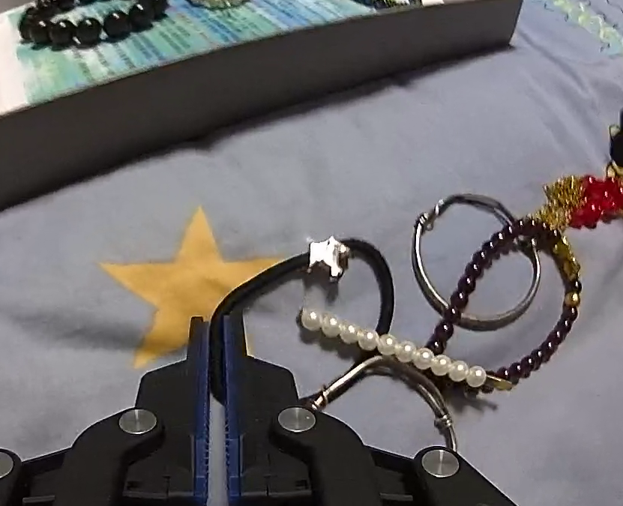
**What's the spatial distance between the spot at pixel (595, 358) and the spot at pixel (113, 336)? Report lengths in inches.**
6.2 in.

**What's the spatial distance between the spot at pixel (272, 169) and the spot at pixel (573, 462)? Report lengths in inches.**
5.5 in.

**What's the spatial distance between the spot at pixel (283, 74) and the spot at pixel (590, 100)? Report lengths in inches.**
7.3 in.

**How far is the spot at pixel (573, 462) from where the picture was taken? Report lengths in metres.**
0.118 m.

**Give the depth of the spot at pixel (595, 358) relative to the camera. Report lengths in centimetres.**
14.0 cm.

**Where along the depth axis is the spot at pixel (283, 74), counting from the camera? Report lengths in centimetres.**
16.0 cm.

